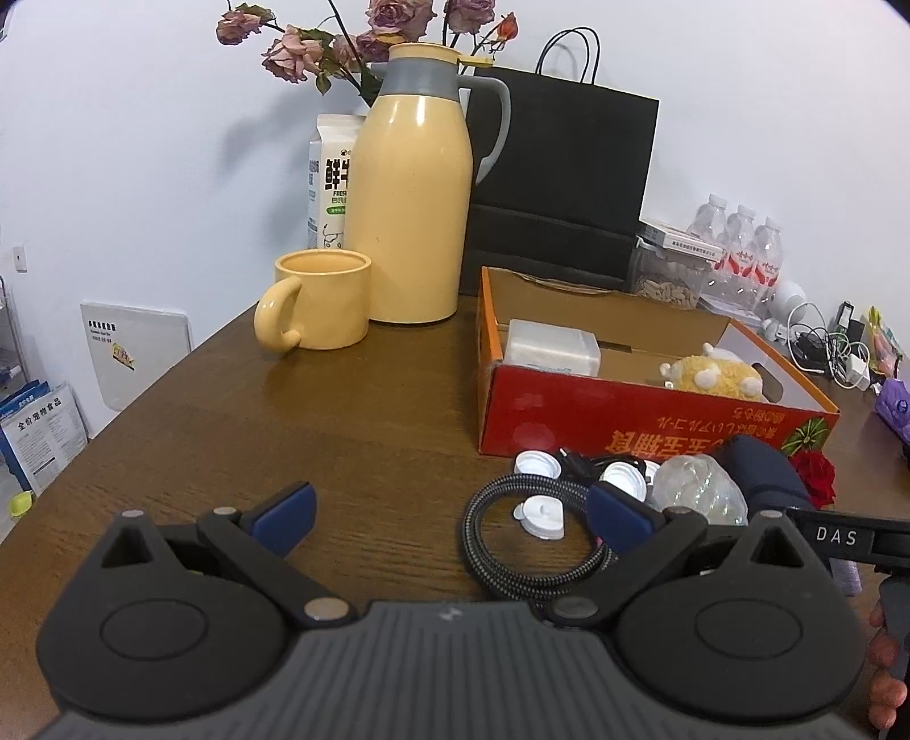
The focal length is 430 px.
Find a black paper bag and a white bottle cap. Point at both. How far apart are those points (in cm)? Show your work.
Black paper bag: pixel (557, 209), depth ≈ 51.9 cm
White bottle cap: pixel (538, 463), depth ≈ 26.6 cm
Gap across the image ≈ 29.2 cm
Depth gap = 51.9 - 26.6 = 25.3 cm
Distance = √(gap across the image² + depth gap²) = √(29.2² + 25.3²) = 38.6 cm
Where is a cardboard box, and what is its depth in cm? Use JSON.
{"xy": [624, 409], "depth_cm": 25.6}
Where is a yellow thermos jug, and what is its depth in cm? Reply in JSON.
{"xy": [412, 163], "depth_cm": 37.8}
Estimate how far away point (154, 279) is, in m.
0.745
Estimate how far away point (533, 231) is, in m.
0.536
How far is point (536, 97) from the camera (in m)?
0.457
